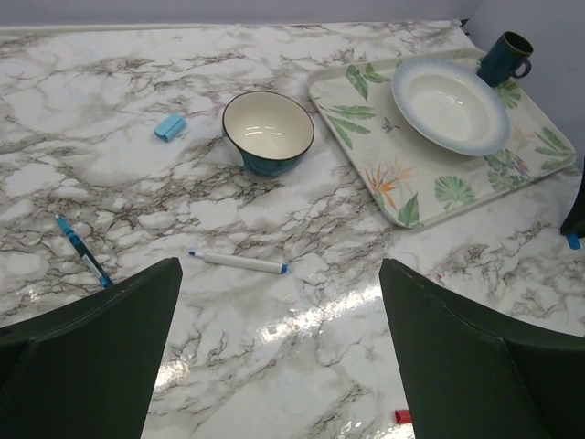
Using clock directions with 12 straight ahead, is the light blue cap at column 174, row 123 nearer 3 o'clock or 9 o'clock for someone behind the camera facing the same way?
9 o'clock
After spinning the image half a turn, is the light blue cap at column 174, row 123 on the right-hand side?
yes
